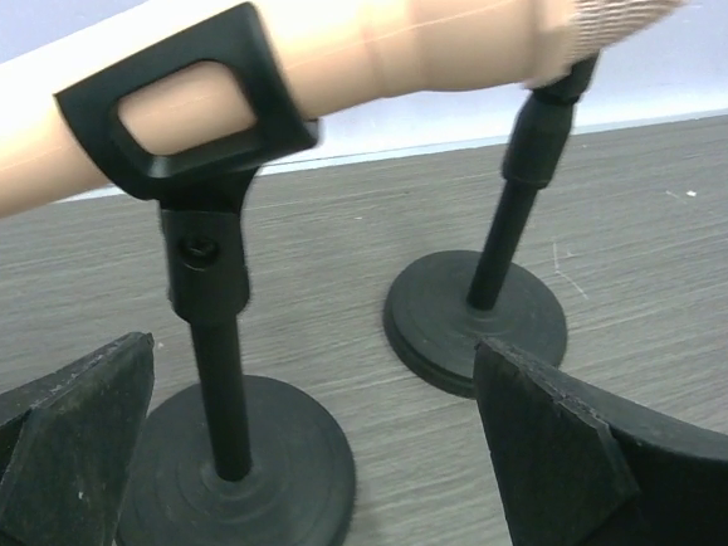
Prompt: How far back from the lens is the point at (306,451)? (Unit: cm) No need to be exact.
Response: roughly 25 cm

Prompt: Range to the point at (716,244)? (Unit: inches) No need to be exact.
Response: roughly 17 in

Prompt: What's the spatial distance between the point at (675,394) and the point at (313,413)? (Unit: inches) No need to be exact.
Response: roughly 8 in

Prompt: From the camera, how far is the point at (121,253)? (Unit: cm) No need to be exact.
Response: roughly 36 cm

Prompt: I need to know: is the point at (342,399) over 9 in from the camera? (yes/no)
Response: yes

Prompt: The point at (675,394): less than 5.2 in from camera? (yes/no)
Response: no

